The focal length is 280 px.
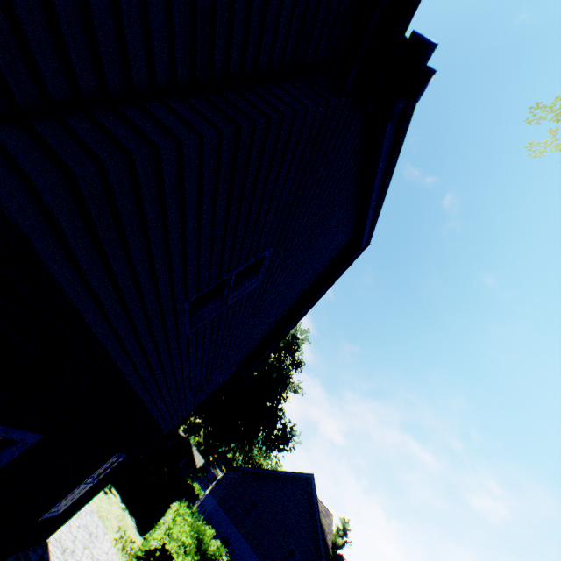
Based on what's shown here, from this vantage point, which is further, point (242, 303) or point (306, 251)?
point (306, 251)

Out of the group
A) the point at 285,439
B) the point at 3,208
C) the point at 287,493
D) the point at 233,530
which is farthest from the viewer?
the point at 285,439

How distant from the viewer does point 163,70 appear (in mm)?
1948

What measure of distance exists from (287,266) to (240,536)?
2913 centimetres

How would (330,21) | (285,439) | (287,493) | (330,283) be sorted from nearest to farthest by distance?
(330,21) < (330,283) < (287,493) < (285,439)

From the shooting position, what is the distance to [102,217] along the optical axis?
177cm

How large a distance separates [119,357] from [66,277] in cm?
167

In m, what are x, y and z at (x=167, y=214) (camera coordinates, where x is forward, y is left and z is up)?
(2.18, 0.87, 0.51)

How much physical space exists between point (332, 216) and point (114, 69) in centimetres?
441

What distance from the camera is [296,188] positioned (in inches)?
139

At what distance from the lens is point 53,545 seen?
7.53 m

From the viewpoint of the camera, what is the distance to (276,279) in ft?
19.2

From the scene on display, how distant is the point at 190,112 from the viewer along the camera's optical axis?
2.01m

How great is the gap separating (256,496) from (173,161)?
104 feet

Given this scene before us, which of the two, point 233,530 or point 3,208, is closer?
point 3,208

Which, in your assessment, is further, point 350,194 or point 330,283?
point 330,283

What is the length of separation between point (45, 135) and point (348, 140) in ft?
10.5

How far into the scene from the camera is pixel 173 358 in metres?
4.64

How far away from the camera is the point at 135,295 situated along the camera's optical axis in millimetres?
2619

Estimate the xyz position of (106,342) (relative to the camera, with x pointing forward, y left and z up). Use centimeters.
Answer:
(282, 175, -62)

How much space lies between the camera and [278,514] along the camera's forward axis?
2558 cm

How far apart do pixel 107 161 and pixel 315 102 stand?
1947 mm

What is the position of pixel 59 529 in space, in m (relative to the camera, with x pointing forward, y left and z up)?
(7.62, 6.01, -6.75)
